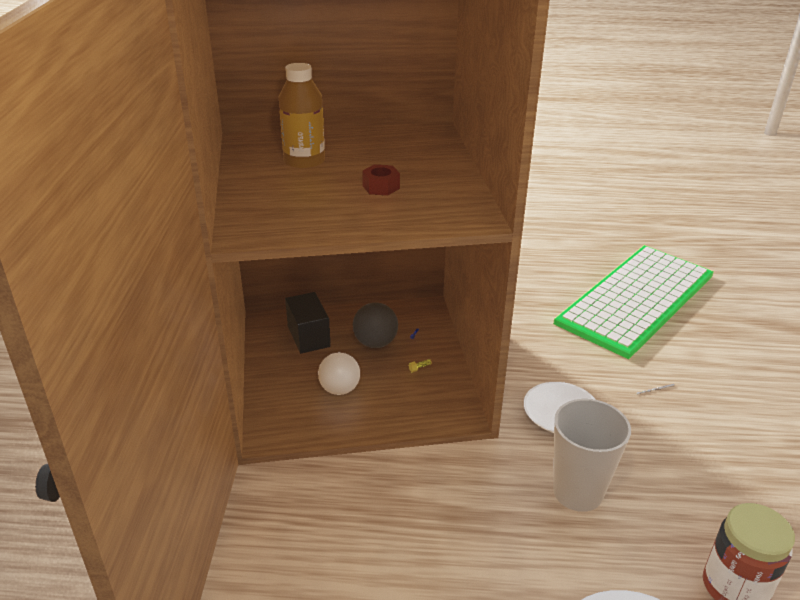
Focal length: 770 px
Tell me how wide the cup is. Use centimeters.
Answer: It's about 7.3 cm across.
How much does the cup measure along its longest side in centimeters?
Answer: Roughly 12.9 cm.
